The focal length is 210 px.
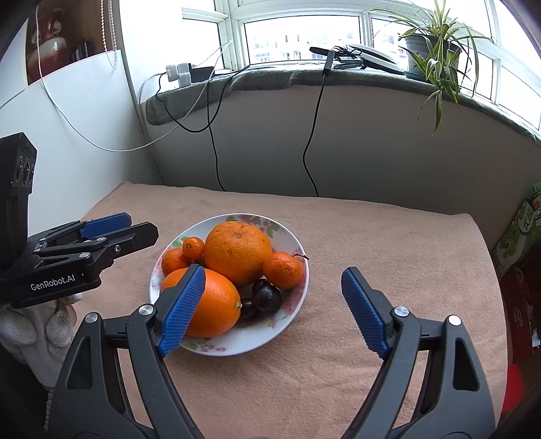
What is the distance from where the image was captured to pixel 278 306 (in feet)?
0.58

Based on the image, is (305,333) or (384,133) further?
(384,133)

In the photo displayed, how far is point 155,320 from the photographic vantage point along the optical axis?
6.7 centimetres

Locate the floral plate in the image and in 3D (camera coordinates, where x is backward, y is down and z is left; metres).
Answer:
[298, 243], at (-0.225, 0.033, -0.029)

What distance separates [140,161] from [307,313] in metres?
0.62

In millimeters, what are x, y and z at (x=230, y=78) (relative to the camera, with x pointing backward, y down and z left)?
(-365, -284, 86)

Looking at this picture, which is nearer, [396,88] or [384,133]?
[396,88]

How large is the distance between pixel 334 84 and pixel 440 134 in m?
0.24

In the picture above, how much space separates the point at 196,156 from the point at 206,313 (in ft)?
1.50

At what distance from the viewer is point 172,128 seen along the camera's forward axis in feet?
1.58

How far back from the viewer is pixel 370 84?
29.6cm

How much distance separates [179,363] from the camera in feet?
0.51

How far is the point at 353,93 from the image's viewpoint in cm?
31.7

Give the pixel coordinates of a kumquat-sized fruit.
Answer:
(193, 247)

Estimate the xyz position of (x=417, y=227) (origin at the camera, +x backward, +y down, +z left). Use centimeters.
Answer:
(-25.4, 2.1, -21.5)

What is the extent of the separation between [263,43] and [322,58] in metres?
0.35

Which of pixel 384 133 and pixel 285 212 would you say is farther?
pixel 384 133

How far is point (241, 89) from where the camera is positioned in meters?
0.37

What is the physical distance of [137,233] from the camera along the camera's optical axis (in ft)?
0.42
